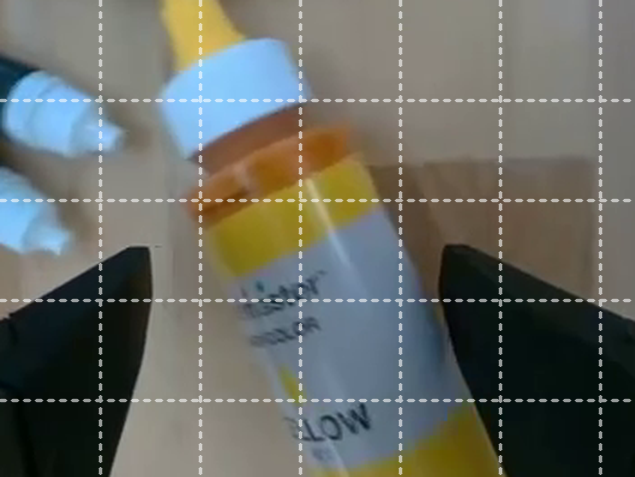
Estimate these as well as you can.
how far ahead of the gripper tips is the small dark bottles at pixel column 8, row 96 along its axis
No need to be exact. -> Approximately 3 cm.
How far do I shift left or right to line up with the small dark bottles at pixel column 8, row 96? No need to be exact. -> 6 cm left.
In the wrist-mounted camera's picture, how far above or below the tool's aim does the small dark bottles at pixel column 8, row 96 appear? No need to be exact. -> 3 cm up.
